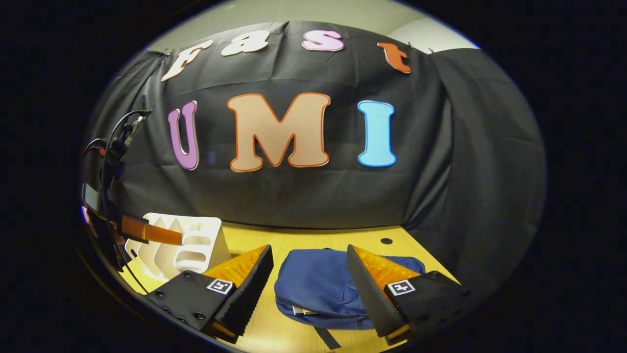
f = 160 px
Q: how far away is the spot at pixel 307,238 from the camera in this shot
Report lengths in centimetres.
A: 60.2cm.
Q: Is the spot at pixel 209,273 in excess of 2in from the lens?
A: Yes.
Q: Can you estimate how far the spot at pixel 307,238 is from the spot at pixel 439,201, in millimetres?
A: 751mm.
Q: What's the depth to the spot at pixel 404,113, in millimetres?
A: 546mm.
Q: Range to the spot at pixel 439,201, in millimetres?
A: 680mm.
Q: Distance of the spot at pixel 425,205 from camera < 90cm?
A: Yes.
